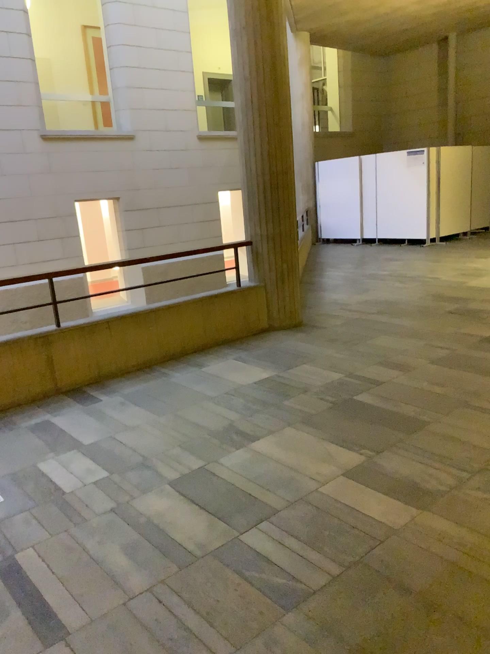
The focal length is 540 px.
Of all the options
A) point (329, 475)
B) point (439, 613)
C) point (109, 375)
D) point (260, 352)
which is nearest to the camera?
point (439, 613)

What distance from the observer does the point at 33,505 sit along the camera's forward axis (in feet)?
8.68

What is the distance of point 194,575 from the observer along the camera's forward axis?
2074 millimetres

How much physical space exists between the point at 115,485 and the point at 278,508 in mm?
867

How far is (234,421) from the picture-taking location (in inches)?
136

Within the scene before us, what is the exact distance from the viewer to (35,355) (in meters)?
4.09

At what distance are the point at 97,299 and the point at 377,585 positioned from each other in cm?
327

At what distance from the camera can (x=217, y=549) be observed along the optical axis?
7.25ft

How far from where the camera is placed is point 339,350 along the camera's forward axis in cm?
472

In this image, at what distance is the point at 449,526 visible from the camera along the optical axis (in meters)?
2.25

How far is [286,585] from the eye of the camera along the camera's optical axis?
6.50 feet

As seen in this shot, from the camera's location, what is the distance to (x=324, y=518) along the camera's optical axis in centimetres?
236

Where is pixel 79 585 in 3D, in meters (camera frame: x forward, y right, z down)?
(2.07, -0.63, 1.01)

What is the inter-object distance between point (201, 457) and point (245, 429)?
0.41 m

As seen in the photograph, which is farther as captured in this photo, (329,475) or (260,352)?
(260,352)

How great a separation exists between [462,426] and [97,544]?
205 centimetres

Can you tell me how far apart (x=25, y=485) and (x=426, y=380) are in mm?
2672

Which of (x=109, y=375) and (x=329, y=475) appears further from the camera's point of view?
(x=109, y=375)

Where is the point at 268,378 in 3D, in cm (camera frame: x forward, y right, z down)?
(419, 19, 45)

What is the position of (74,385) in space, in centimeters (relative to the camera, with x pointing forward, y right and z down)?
(431, -135, 52)

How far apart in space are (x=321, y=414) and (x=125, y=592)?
1.76m

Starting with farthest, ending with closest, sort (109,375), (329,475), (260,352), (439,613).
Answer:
(260,352)
(109,375)
(329,475)
(439,613)
